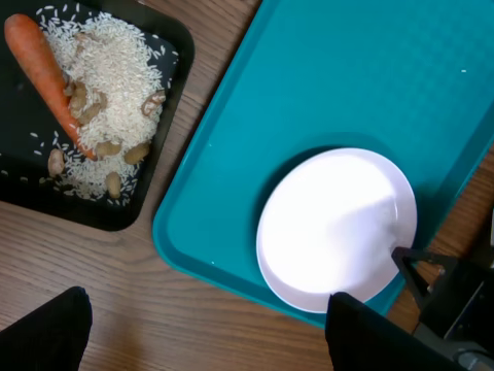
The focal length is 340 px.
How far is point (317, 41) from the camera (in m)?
0.325
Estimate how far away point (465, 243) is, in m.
0.418
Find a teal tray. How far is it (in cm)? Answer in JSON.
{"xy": [395, 77], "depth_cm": 34.8}
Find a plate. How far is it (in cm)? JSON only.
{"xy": [338, 220], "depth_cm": 36.8}
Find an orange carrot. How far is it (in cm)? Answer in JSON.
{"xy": [25, 36], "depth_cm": 26.0}
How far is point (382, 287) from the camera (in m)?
0.391
